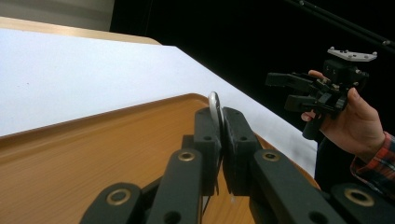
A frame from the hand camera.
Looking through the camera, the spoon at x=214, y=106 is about 3.9 inches away.
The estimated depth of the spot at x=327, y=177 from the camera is 41.1 inches.
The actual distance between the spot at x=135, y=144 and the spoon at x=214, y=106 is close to 6.1 inches.
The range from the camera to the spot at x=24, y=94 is 8.6 inches.
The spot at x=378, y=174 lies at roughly 13.0 inches from the camera.
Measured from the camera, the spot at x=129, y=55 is 16.9 inches away.
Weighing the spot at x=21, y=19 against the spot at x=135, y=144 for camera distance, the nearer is the spot at x=135, y=144.
